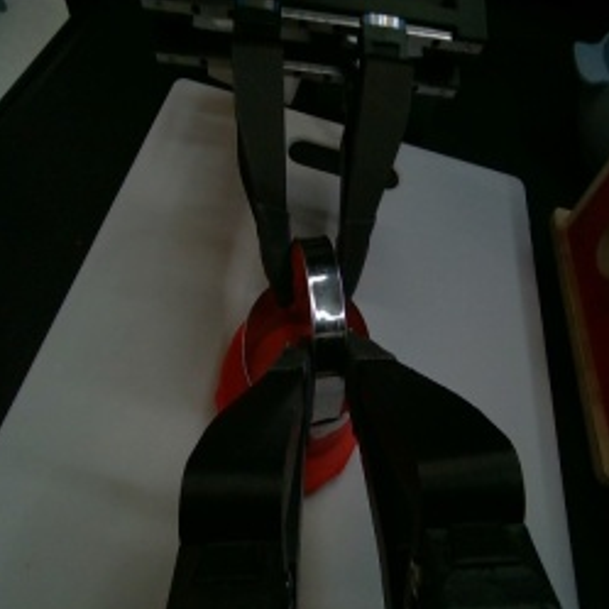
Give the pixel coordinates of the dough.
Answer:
(233, 372)

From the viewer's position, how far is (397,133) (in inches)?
6.49

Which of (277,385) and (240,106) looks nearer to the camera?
(277,385)

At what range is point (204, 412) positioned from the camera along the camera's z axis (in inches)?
7.84

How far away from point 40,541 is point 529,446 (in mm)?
247

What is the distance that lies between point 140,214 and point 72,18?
182 millimetres

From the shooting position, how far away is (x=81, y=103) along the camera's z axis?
28.3cm

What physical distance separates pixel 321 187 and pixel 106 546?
0.206m

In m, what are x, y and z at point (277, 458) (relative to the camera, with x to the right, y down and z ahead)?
(-0.005, 0.023, 0.074)

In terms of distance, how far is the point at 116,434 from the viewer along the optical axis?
7.47 inches

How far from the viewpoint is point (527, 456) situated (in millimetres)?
209

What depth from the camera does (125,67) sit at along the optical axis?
30.6 centimetres

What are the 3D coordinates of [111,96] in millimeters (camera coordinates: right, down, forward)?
(-147, -119, 290)

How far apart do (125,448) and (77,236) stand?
111mm

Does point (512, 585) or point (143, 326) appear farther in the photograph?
point (143, 326)

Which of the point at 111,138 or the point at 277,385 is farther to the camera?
the point at 111,138

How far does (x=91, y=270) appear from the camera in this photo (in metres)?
0.227

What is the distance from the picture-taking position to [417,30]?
16.4 centimetres
